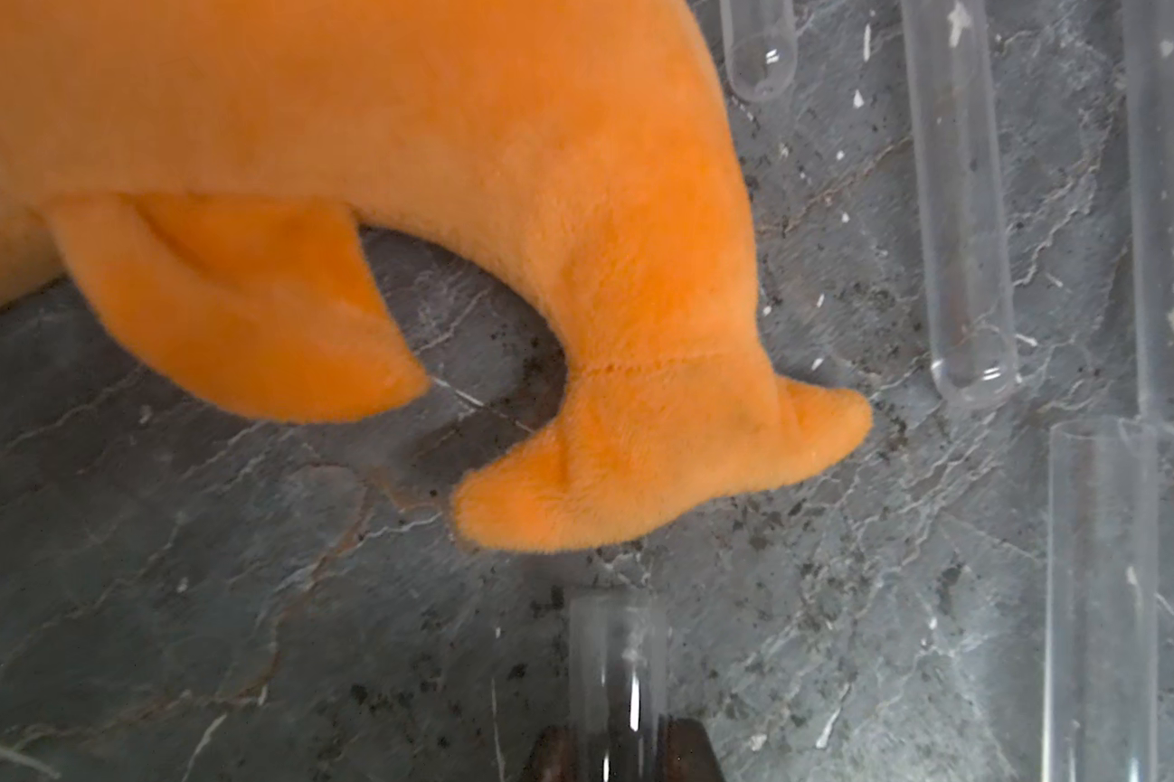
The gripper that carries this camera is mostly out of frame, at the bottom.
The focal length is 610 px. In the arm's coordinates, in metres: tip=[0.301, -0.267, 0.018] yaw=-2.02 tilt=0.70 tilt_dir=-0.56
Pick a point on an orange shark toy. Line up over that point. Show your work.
Orange shark toy: at (245, 79)
Spot straight below the gripper: (619, 757)
Gap right in the image ~ -0.045 m
Gap up in the image ~ 0.077 m
Image right, in the arm's axes = (cos(yaw), sin(yaw)) = (cos(-2.02), sin(-2.02)) = (-0.434, -0.901)
Image up, in the arm's axes = (-sin(yaw), cos(yaw)) = (0.901, -0.434)
Move = gap right * image right + gap up * image up = -0.045 * (-0.434, -0.901) + 0.077 * (0.901, -0.434) = (0.089, 0.007) m
Goal = tip + move = (0.301, -0.267) + (0.089, 0.007) = (0.390, -0.260) m
Distance to move = sqrt(0.089**2 + 0.007**2) = 0.089 m
Lined up already (within 0.02 m)? 0.089 >= 0.02, so no
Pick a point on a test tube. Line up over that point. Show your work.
Test tube: at (1102, 621)
Spot straight below the gripper: (619, 757)
Gap right in the image ~ 0.089 m
Gap up in the image ~ 0.020 m
Image right, in the arm's axes = (cos(yaw), sin(yaw)) = (cos(-2.02), sin(-2.02)) = (-0.434, -0.901)
Image up, in the arm's axes = (-sin(yaw), cos(yaw)) = (0.901, -0.434)
Move = gap right * image right + gap up * image up = 0.089 * (-0.434, -0.901) + 0.020 * (0.901, -0.434) = (-0.021, -0.089) m
Goal = tip + move = (0.301, -0.267) + (-0.021, -0.089) = (0.280, -0.356) m
Distance to move = sqrt((-0.021)**2 + (-0.089)**2) = 0.091 m
Lined up already (within 0.02 m)? 0.091 >= 0.02, so no
